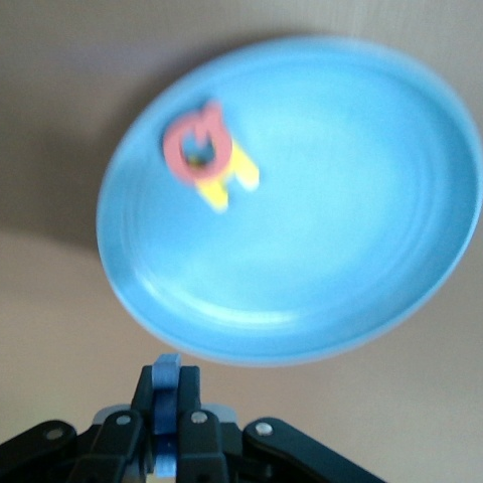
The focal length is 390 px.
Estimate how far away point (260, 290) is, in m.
0.252
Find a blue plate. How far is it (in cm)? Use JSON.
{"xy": [291, 269], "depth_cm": 24.2}
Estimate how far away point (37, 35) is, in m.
0.166
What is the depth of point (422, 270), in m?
0.229
